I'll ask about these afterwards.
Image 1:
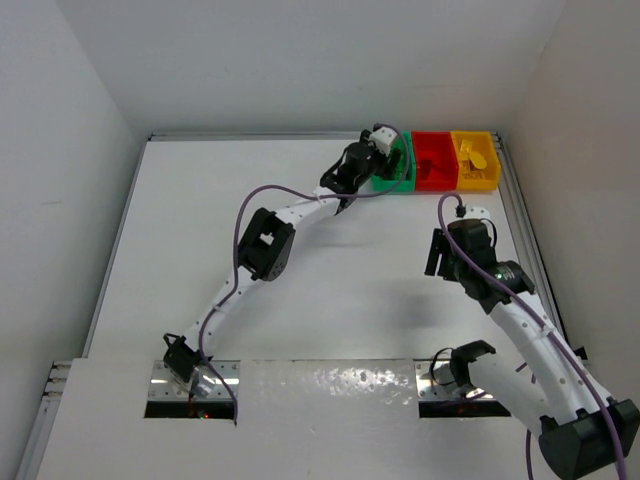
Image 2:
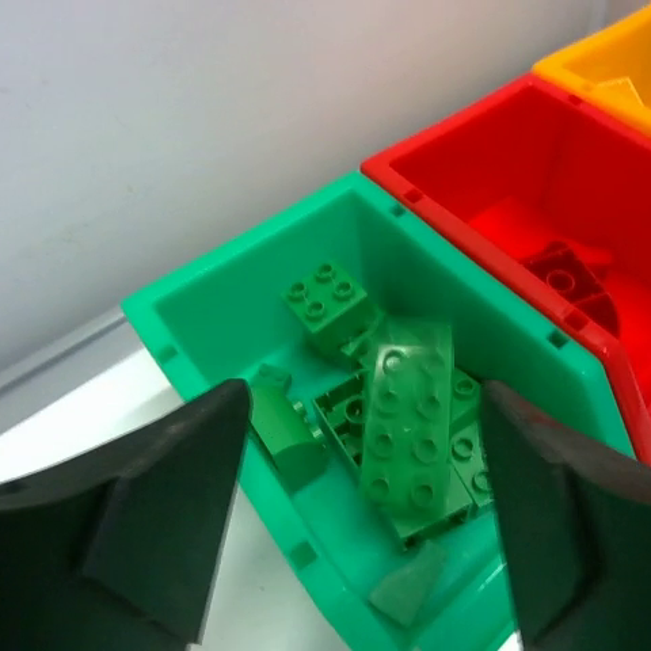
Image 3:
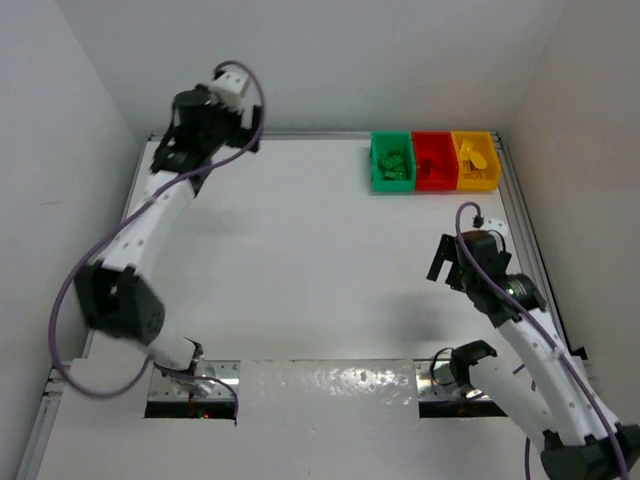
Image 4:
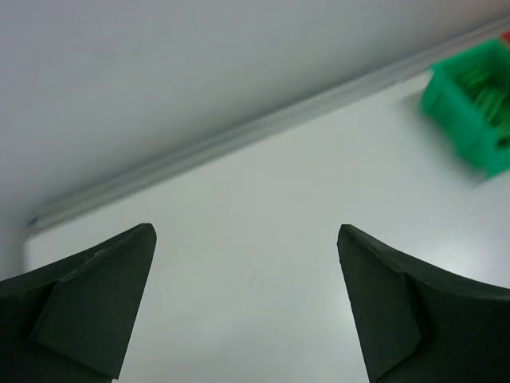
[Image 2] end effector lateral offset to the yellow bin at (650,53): right 176 millimeters
